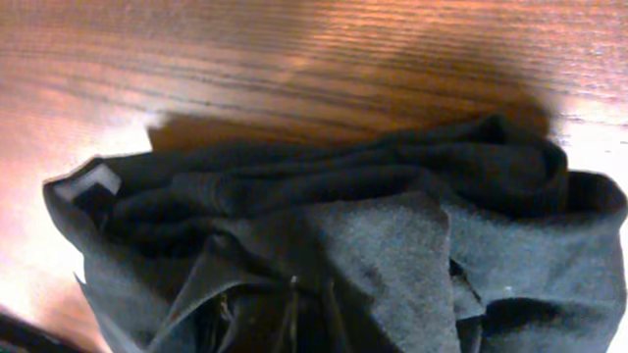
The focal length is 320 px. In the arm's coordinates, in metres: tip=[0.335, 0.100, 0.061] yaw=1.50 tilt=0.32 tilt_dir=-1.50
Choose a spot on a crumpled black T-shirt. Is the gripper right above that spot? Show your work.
Crumpled black T-shirt: at (393, 226)
Going straight down, the gripper lands at: (356, 185)
Gap right in the image: about 0.021 m
Gap up in the image: about 0.019 m (as if seen from straight overhead; perspective puts the point's pixel below the landing spot)
Image right, in the arm's axes = (cos(yaw), sin(yaw)) = (cos(1.50), sin(1.50)) = (0.071, 0.997)
Image up, in the arm's axes = (-sin(yaw), cos(yaw)) = (-0.997, 0.071)
Move = gap right * image right + gap up * image up = 0.021 * (0.071, 0.997) + 0.019 * (-0.997, 0.071) = (-0.017, 0.022) m
New position = tip + move = (0.335, 0.100) + (-0.017, 0.022) = (0.318, 0.122) m
Length of the move = sqrt((-0.017)^2 + 0.022^2) = 0.028 m
Lined up (within 0.02 m)? 0.028 >= 0.02, so no
